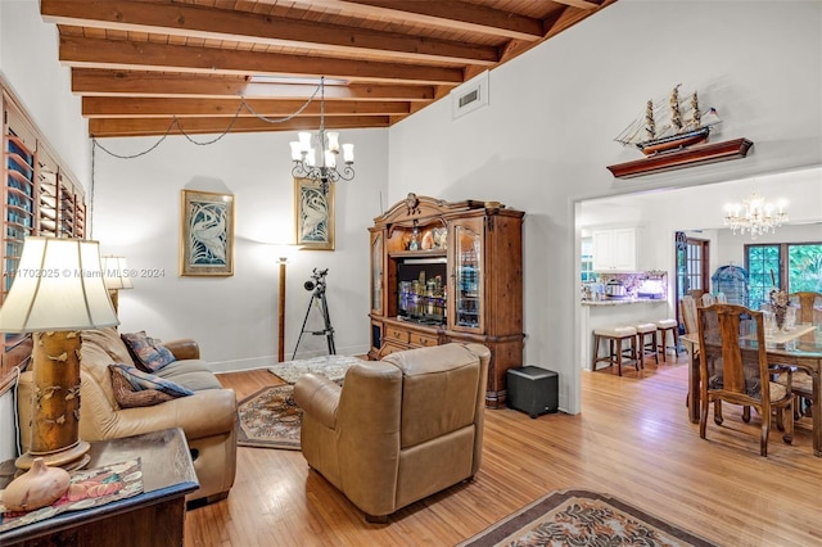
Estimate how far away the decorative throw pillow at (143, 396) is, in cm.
231.8
